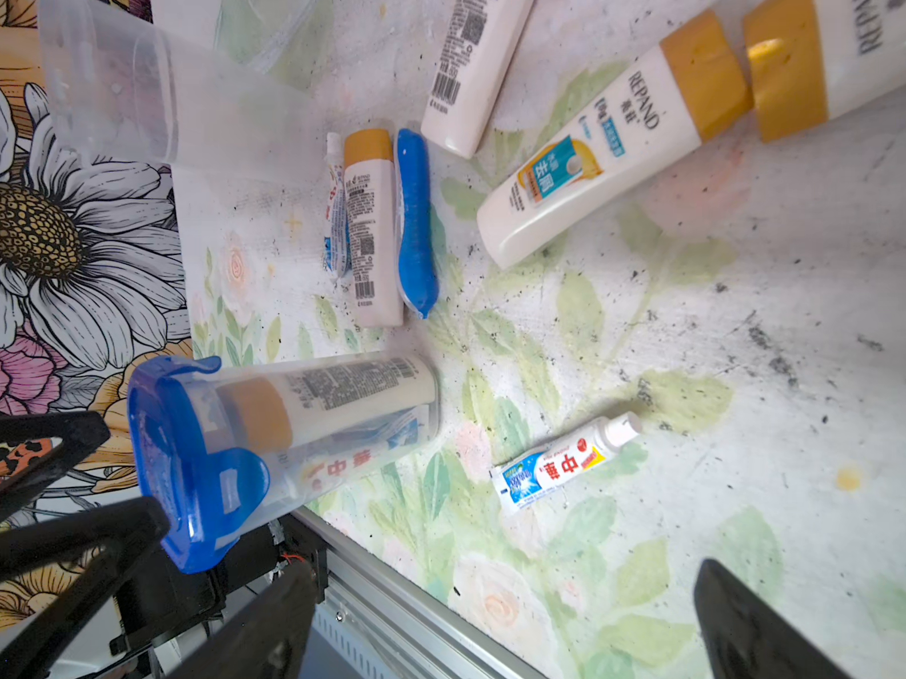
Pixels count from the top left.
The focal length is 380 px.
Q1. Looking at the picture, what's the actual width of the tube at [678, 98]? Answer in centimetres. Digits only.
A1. 3.8

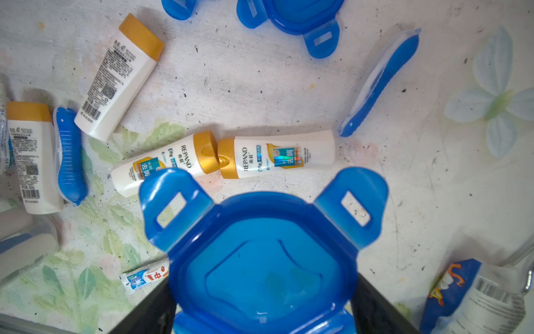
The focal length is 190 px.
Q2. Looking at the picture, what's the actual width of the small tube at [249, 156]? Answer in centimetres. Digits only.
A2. 3.4

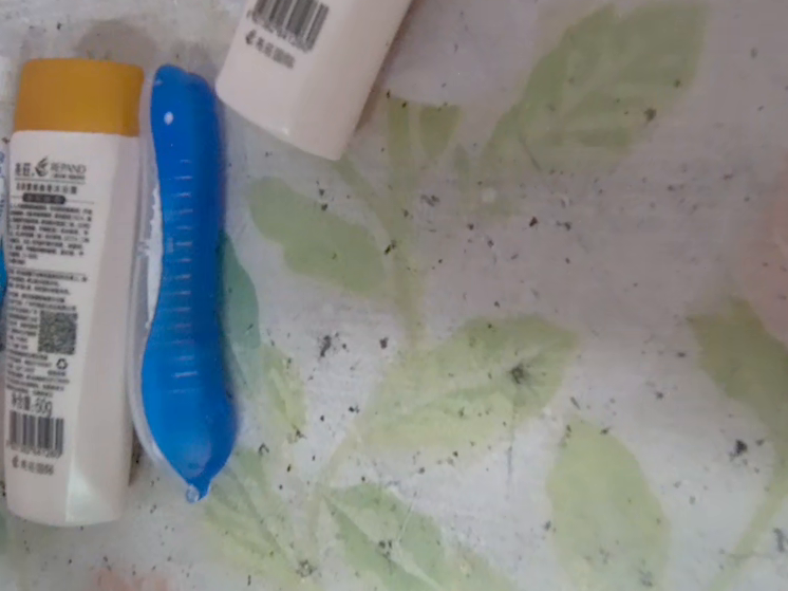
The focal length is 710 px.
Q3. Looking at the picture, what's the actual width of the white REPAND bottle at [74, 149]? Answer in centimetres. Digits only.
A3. 3.4

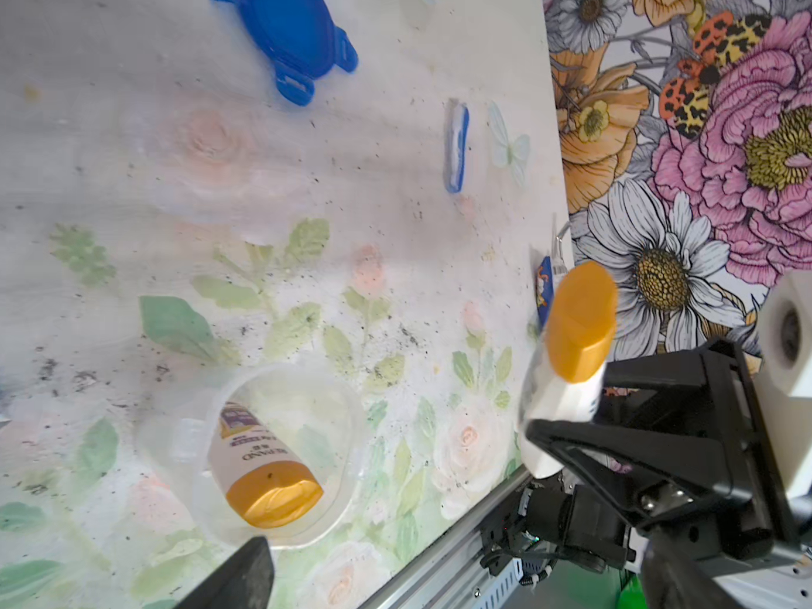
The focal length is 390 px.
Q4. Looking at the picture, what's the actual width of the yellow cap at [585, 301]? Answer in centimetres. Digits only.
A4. 2.3

